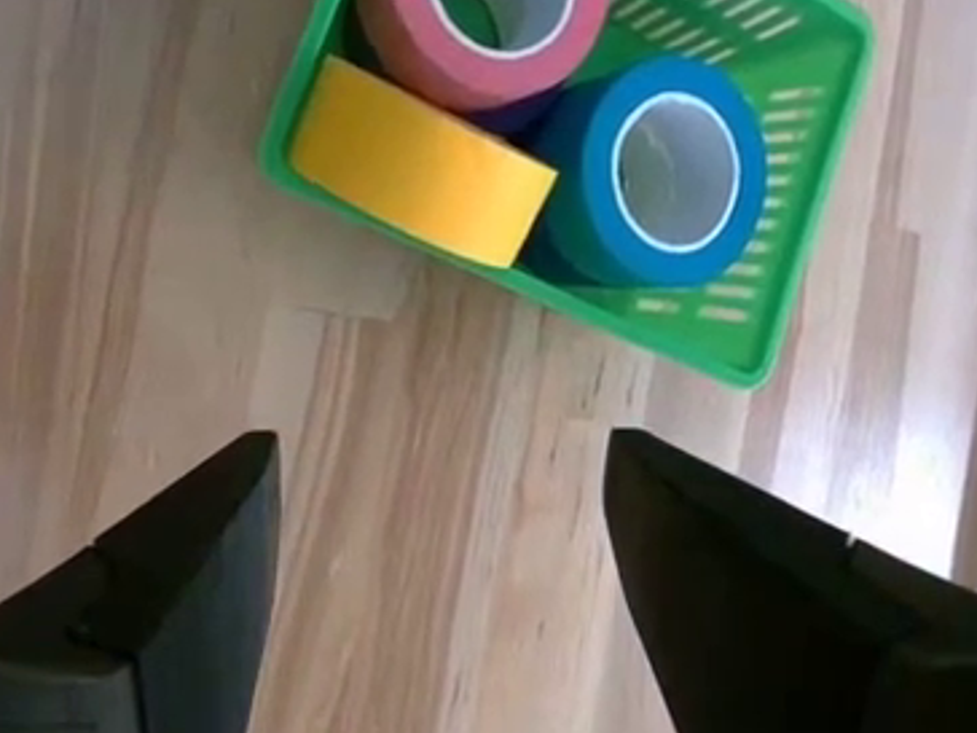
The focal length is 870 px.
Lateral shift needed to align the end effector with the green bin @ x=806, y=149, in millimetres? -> right by 112 millimetres
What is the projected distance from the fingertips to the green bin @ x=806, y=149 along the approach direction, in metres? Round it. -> ~0.15 metres
